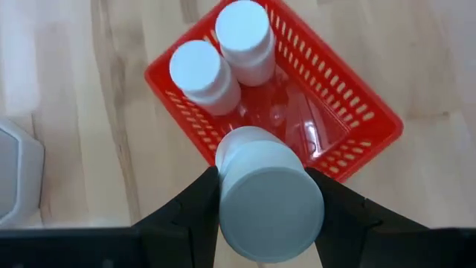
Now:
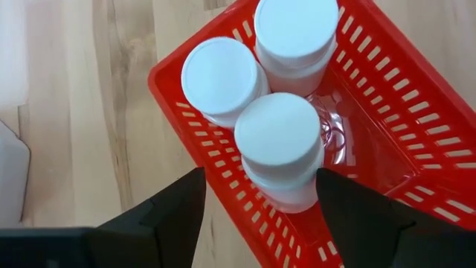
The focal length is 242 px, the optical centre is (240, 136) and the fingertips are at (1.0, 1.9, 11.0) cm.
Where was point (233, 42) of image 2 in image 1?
[203, 43]
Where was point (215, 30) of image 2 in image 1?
[191, 36]
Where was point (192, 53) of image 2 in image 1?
[176, 51]
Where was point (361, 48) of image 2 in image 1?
[297, 43]
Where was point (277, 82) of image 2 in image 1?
[238, 71]
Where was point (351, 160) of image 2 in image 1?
[300, 126]
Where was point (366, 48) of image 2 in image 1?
[299, 43]
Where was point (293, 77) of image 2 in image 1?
[248, 66]
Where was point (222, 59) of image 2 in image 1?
[196, 56]
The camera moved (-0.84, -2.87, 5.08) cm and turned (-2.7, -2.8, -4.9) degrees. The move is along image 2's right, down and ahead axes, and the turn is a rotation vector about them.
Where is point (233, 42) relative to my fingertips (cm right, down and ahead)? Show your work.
Match in image 1: (203, 43)
Lens distortion: small
With the camera's turn undone = (203, 43) rotated by (2.7, 2.8, 4.9) degrees = (223, 28)
Parallax in y = 28 - 42 = -14 px
Pixels from centre = 28 - 136 = -108 px
Depth = (focal length * move down - pixels from centre * move ahead) / parallax = (242 * (-2.87) - (-108) * 5.08) / (-14) = (-694.54 - (-548.64)) / (-14) = -145.9 / (-14) = 10.4 cm
Right of the camera = (x - centre x) * depth / focal length = (233 - 240) * 10.4 / 242 = -0.3 cm
Down from the camera = (y - centre y) * depth / focal length = (42 - 136) * 10.4 / 242 = -4.0 cm
Offset = (right, down, depth) - fingertips = (-0.3, -4.0, 10.4) - (1.0, 1.9, 11.0) = (-1.3, -5.9, -0.6) cm
Between the fingers? no
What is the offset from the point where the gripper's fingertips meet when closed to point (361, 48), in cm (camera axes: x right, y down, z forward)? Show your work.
Match in image 1: (297, 43)
Lens distortion: small
With the camera's turn undone = (297, 43) rotated by (2.7, 2.8, 4.9) degrees = (319, 34)
Parallax in x = 319 - 361 = -42 px
Pixels from centre = 319 - 240 = 79 px
Depth = (focal length * move right - pixels from centre * move ahead) / parallax = (242 * (-0.84) - 79 * 5.08) / (-42) = (-203.28 - 401.32) / (-42) = -604.6 / (-42) = 14.4 cm
Right of the camera = (x - centre x) * depth / focal length = (361 - 240) * 14.4 / 242 = 7.2 cm
Down from the camera = (y - centre y) * depth / focal length = (48 - 136) * 14.4 / 242 = -5.2 cm
Offset = (right, down, depth) - fingertips = (7.2, -5.2, 14.4) - (1.0, 1.9, 11.0) = (6.2, -7.1, 3.4) cm
Between the fingers? no
